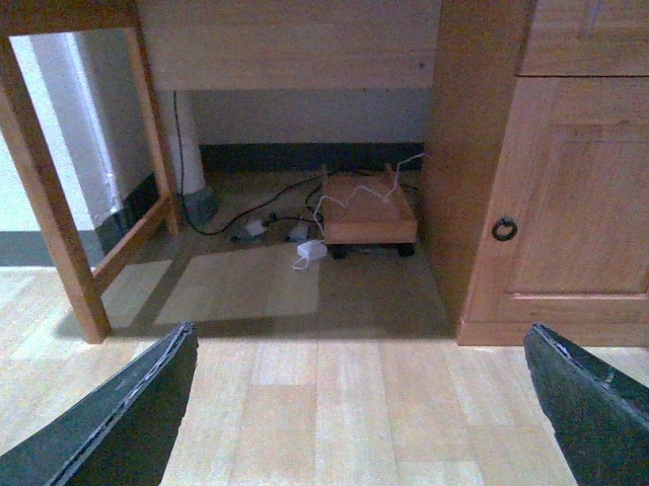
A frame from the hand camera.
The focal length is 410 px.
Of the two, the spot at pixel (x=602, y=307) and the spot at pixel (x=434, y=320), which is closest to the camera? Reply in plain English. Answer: Comparing the spot at pixel (x=602, y=307) with the spot at pixel (x=434, y=320), the nearer to the camera is the spot at pixel (x=602, y=307).
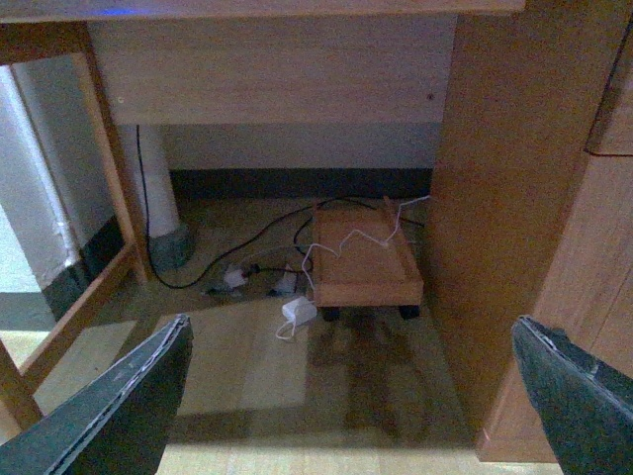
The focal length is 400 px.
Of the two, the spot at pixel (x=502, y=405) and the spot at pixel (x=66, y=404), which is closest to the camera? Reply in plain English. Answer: Comparing the spot at pixel (x=502, y=405) with the spot at pixel (x=66, y=404), the nearer to the camera is the spot at pixel (x=66, y=404).
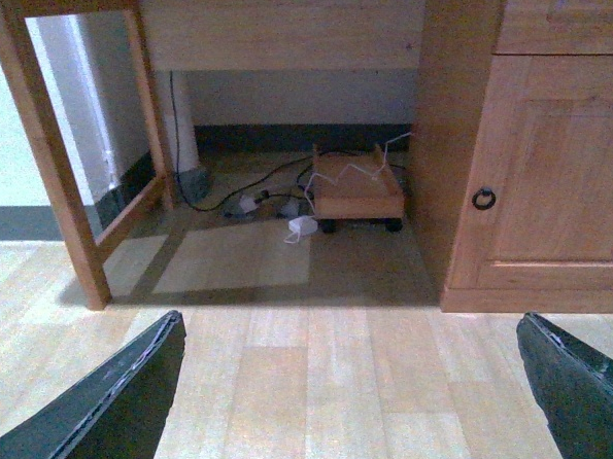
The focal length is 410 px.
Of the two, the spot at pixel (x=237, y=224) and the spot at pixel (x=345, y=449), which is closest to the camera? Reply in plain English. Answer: Comparing the spot at pixel (x=237, y=224) with the spot at pixel (x=345, y=449), the nearer to the camera is the spot at pixel (x=345, y=449).
